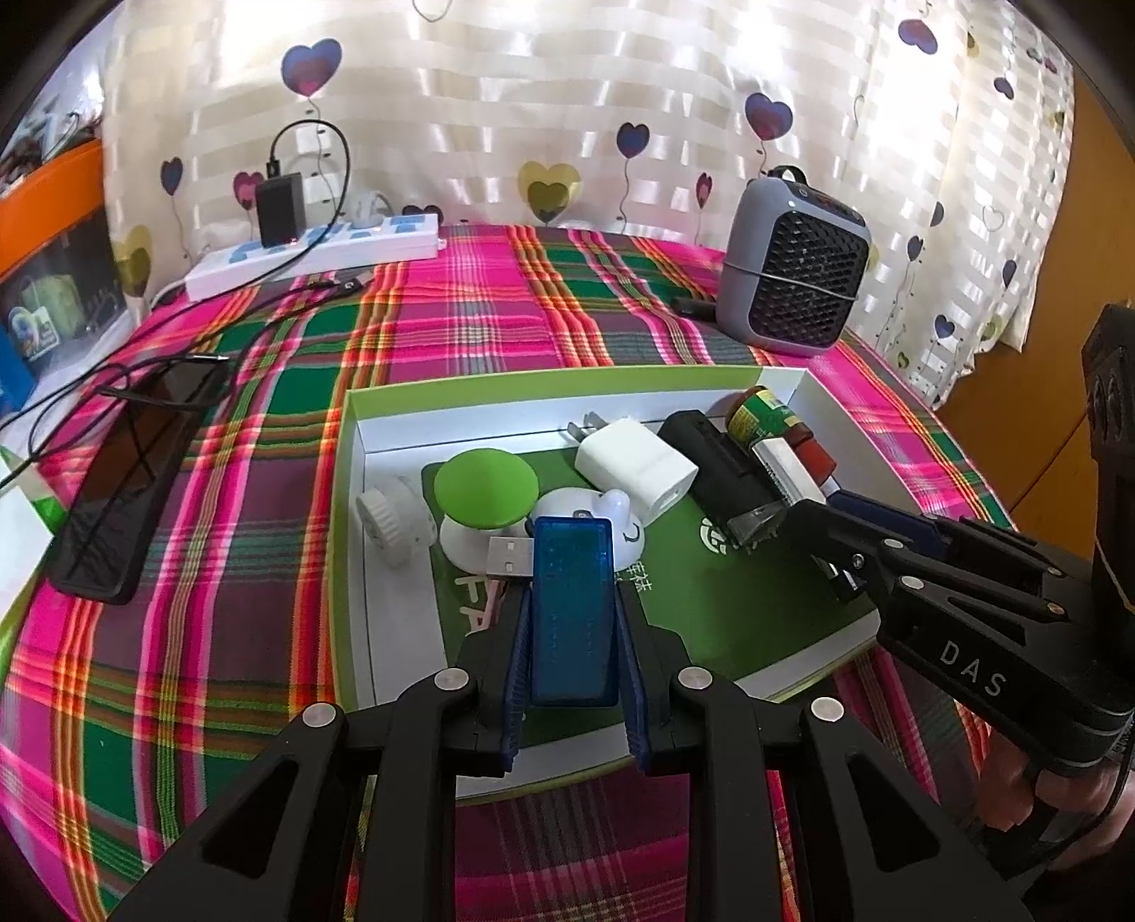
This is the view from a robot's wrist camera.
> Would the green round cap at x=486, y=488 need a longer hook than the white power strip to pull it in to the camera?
No.
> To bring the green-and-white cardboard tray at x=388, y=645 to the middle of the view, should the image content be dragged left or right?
Right.
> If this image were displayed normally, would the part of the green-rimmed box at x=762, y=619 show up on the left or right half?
Right.
